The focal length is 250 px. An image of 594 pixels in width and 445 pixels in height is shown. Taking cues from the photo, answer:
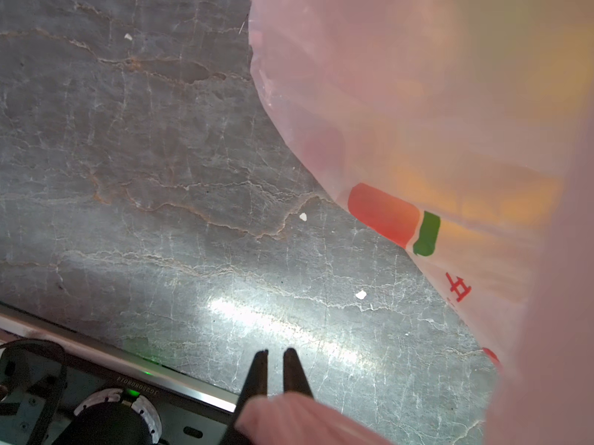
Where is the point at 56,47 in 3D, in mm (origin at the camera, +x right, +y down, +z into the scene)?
(-184, -126, 175)

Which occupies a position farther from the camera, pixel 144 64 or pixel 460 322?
pixel 460 322

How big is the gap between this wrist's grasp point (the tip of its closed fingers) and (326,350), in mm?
138

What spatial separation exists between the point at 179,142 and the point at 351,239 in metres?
0.159

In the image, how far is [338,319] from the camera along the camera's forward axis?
21.8cm

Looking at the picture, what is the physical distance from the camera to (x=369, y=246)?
0.219 meters

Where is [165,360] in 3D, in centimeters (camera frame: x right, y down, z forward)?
(-10.9, 10.6, 19.8)

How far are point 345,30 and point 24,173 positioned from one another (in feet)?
0.902

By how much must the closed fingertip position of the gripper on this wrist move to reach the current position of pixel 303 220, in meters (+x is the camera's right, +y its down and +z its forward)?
(0.013, -0.052, 0.116)

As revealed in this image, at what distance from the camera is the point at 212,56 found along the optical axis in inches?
7.59

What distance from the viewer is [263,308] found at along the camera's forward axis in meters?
0.208

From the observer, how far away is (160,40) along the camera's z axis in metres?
0.186

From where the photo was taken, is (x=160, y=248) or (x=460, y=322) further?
(x=460, y=322)

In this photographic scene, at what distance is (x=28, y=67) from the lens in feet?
0.566

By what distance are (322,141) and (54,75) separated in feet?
0.701

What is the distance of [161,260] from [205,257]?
0.116 feet

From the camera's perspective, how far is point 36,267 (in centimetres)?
18.0

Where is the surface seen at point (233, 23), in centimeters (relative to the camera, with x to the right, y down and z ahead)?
(-5.1, -14.8, 19.4)

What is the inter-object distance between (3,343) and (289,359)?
250 mm

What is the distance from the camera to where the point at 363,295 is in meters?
0.220

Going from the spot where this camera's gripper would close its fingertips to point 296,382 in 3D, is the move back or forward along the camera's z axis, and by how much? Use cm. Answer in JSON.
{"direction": "back", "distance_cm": 1.8}

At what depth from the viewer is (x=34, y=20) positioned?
0.563ft

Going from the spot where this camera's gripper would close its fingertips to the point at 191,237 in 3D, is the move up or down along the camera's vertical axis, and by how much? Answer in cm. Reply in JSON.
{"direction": "up", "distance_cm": 3.9}

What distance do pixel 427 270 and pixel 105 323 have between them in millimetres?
270
